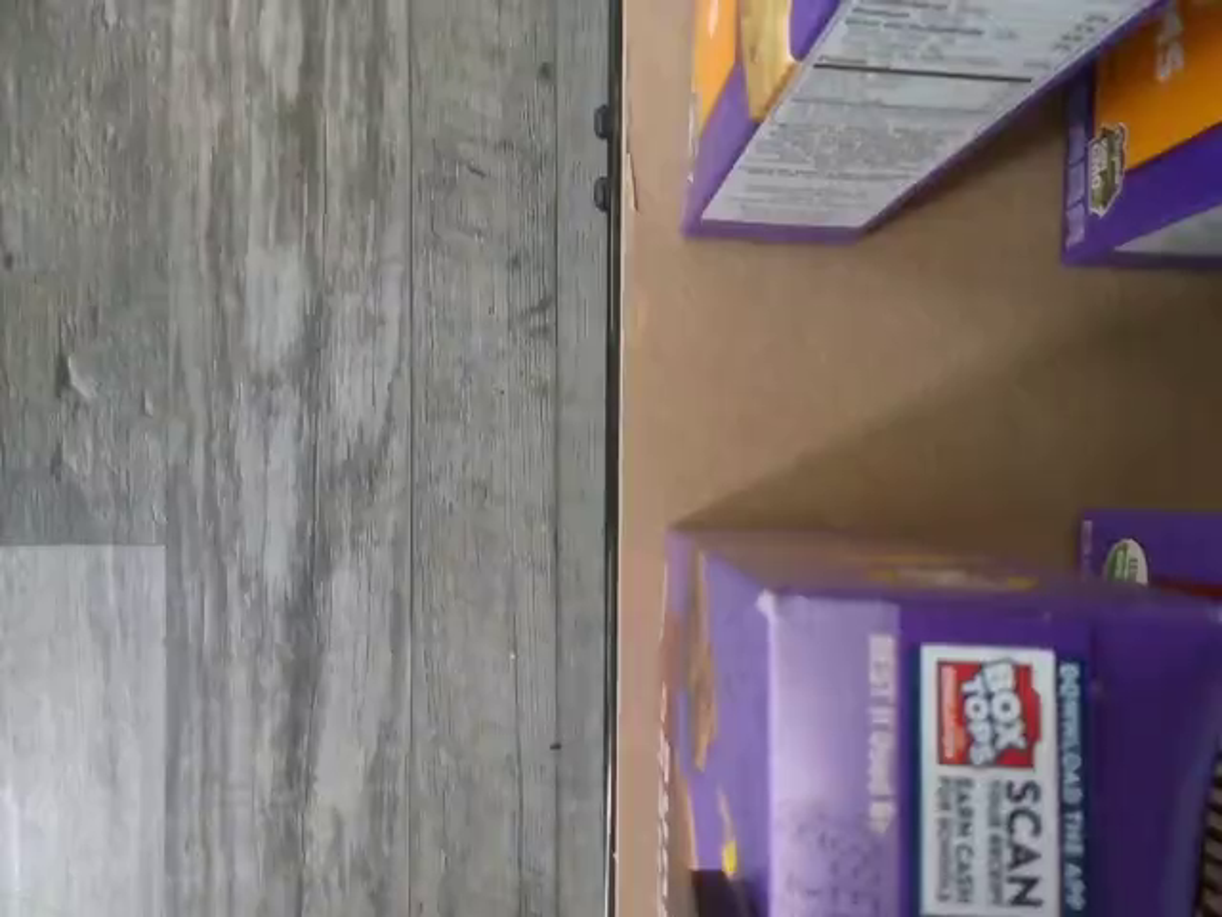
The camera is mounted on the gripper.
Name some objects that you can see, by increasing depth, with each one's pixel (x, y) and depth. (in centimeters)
- purple cardboard box: [812, 119], 21.1 cm
- purple cardboard box: [1173, 551], 27.4 cm
- purple cardboard box: [1144, 180], 27.6 cm

